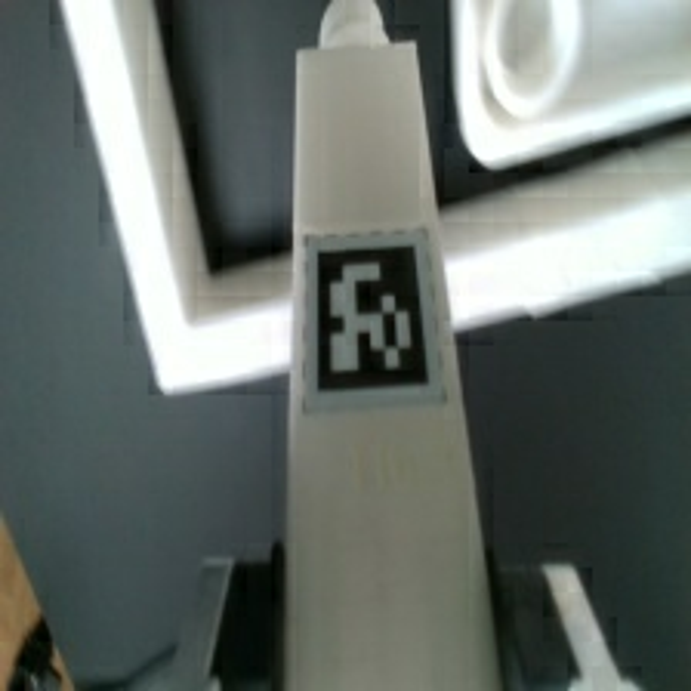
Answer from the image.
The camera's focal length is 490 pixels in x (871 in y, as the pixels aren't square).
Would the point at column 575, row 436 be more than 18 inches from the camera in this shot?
no

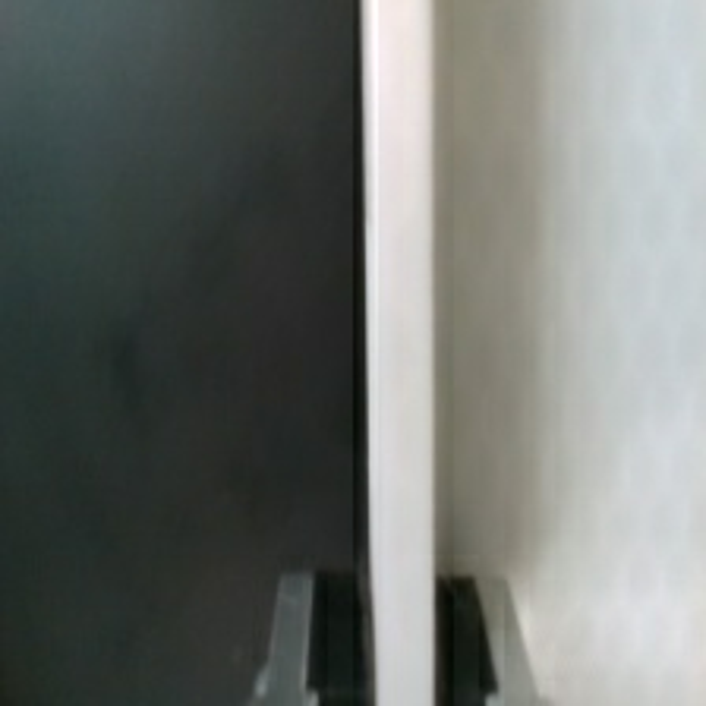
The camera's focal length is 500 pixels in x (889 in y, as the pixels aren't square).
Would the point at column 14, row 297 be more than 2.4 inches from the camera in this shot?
yes

